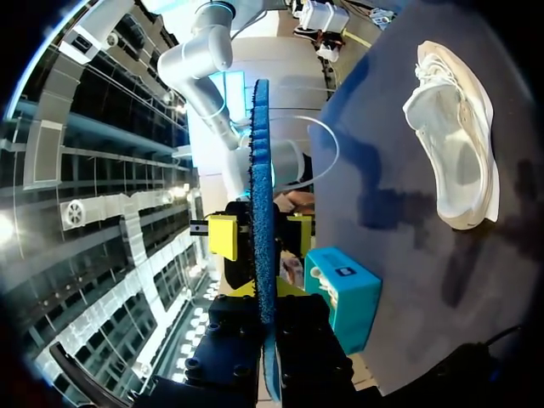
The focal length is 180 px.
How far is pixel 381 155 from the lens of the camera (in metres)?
0.387

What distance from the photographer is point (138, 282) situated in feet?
11.488

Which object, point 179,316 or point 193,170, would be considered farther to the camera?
point 193,170

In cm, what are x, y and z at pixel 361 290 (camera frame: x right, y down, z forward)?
(23.8, 21.4, 39.0)

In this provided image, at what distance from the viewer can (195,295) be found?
6194mm

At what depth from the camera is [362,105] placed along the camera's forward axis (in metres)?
0.421

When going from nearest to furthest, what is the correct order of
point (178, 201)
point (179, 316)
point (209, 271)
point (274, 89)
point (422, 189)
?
point (422, 189)
point (274, 89)
point (179, 316)
point (178, 201)
point (209, 271)

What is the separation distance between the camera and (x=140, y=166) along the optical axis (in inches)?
178.82

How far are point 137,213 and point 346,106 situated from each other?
17.048 feet

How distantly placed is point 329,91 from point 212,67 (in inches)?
90.37

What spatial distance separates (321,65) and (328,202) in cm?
238.4

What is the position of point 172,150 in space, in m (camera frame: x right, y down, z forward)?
(-3.531, -2.102, 5.551)

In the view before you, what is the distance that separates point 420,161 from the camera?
0.254 meters

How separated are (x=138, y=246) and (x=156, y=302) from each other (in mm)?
1743

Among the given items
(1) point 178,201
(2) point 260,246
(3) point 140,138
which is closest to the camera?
(2) point 260,246

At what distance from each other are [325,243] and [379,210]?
48.1 centimetres

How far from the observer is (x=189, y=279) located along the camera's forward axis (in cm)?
613.6

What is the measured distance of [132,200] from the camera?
12.405ft

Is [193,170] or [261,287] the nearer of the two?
[261,287]

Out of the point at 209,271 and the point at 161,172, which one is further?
the point at 209,271

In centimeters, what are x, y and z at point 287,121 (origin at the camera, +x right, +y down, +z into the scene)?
(22.1, -109.7, 206.9)

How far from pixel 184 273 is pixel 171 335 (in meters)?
2.520

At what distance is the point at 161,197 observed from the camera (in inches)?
202.08
